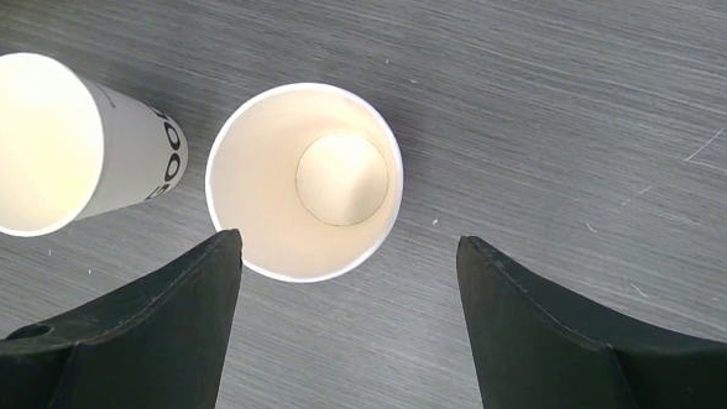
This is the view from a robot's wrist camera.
Based on this wrist cam shot, is the cup near column 58, row 150 left of where the TCP is now? Reply YES or NO.
YES.
Along the direction of approach, how far does the cup near column 58, row 150 lie ahead of the tips? Give it in cm. Tell me briefly.
Approx. 10.7 cm.
